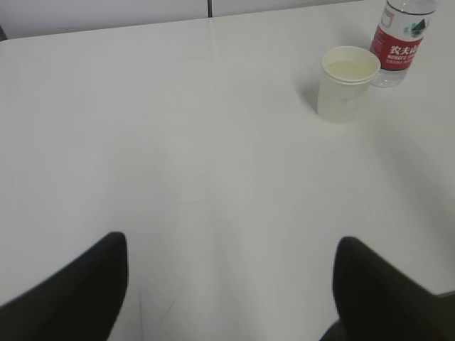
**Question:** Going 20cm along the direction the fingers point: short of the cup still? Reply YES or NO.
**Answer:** YES.

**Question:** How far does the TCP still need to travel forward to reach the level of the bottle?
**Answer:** 37.6cm forward.

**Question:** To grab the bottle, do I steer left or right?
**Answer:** Right, as far as I can tell.

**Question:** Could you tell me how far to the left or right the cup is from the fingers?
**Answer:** 13.6cm to the right, more or less.

